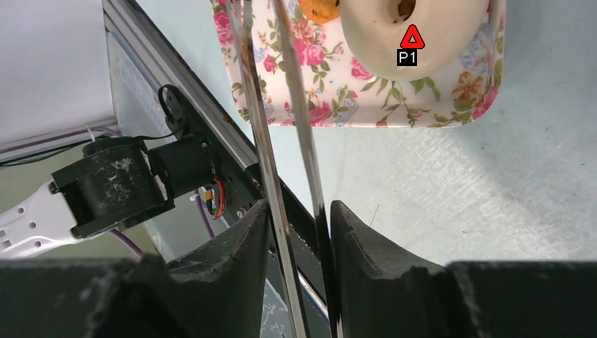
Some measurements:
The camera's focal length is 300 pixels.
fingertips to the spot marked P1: 3.7 inches
